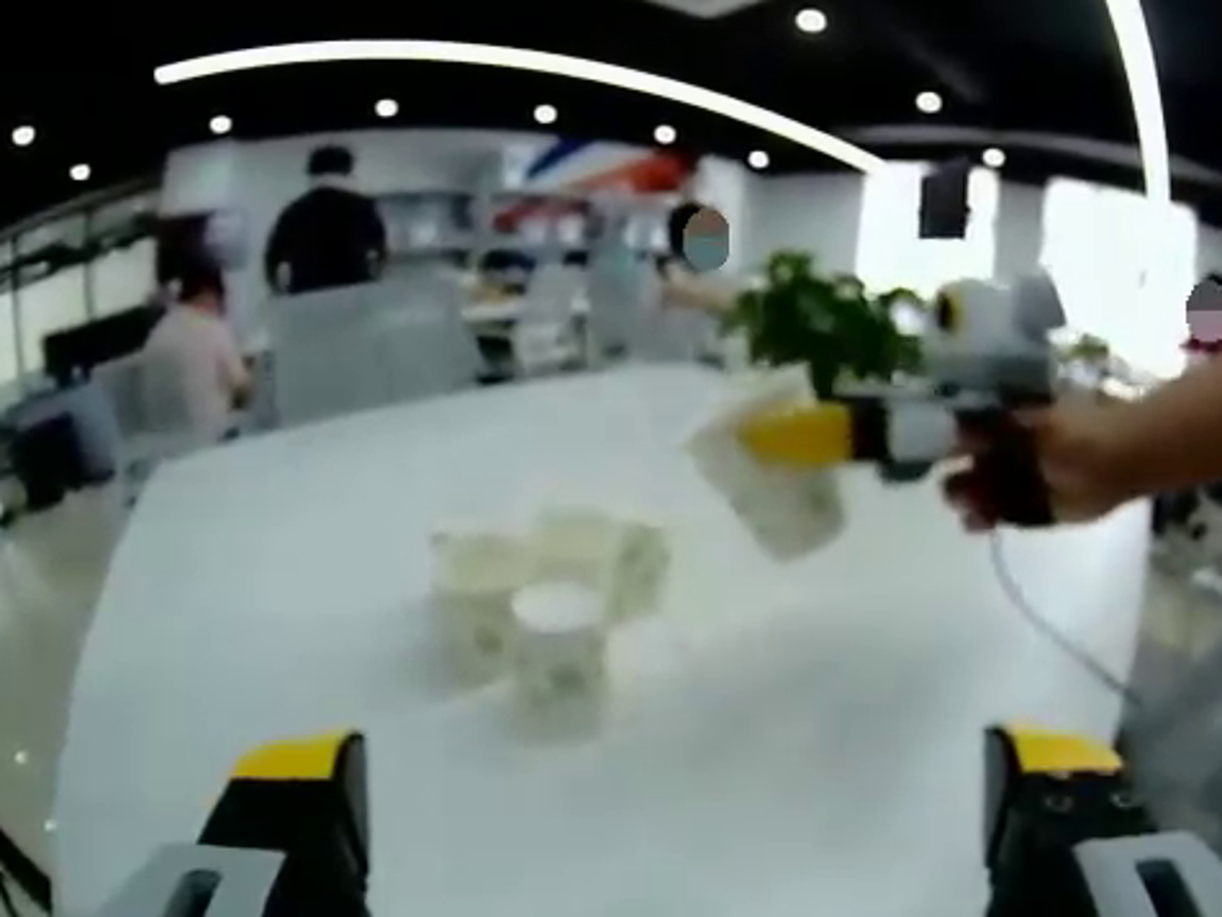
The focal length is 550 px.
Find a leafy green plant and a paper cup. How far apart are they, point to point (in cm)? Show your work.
Leafy green plant: at (807, 319), depth ≈ 73.8 cm
Paper cup: at (558, 643), depth ≈ 29.2 cm
Difference in the image plane ≈ 43.3 cm
Depth difference = 73.8 − 29.2 = 44.6 cm
Distance = √(difference in the image plane² + depth difference²) = √(43.3² + 44.6²) = 62.2 cm
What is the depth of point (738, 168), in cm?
604.2
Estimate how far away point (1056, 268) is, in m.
3.98
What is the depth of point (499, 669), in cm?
35.7
